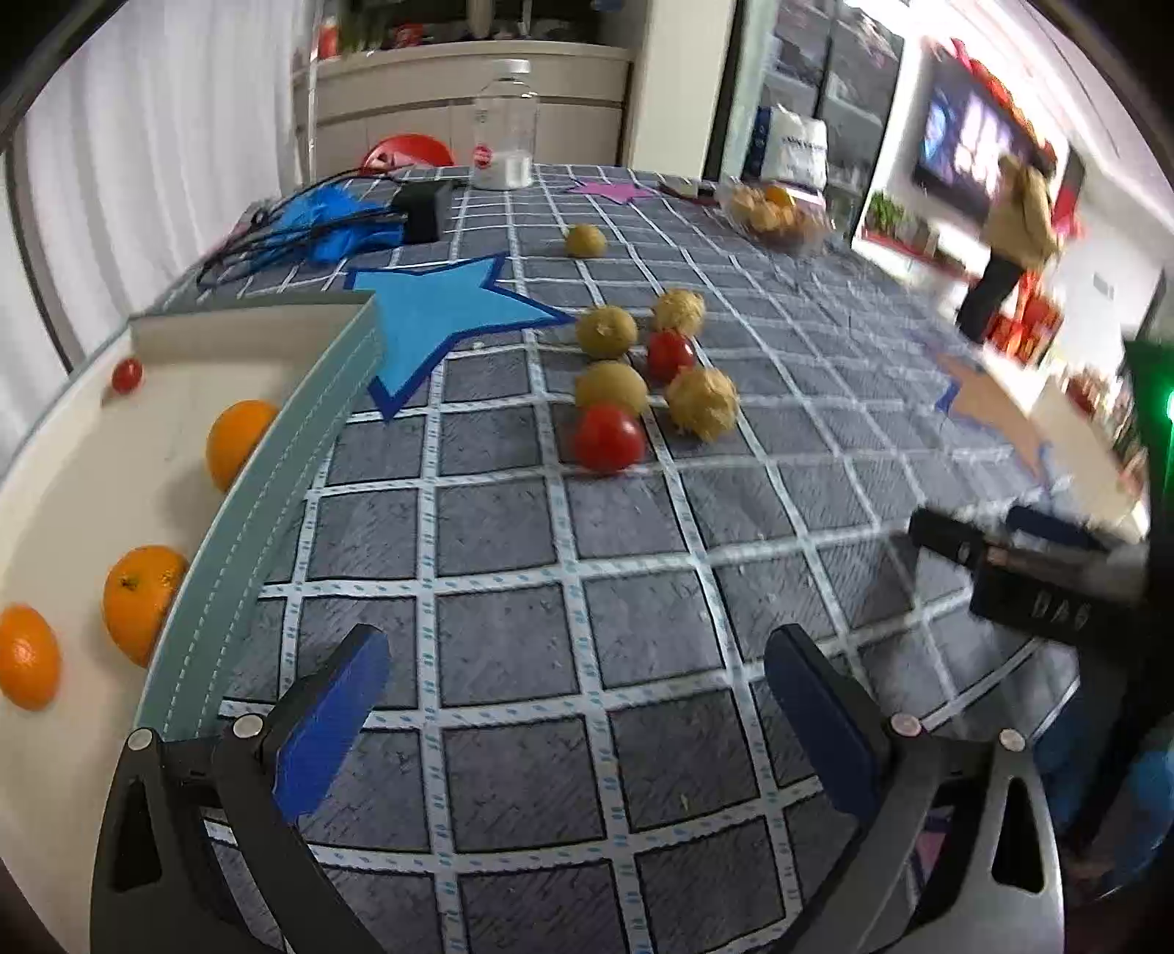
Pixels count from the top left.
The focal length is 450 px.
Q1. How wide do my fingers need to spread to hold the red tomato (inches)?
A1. 0.9

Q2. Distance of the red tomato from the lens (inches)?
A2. 5.7

